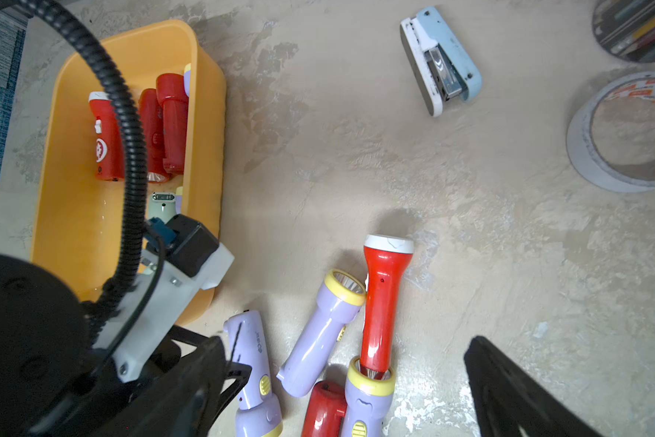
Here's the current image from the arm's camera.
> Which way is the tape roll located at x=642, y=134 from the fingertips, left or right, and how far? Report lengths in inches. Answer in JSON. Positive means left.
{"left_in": -10.4}
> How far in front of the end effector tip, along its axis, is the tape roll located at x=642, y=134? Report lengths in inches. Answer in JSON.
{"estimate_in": 6.7}
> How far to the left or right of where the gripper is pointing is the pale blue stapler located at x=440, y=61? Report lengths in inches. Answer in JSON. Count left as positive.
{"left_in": -3.7}
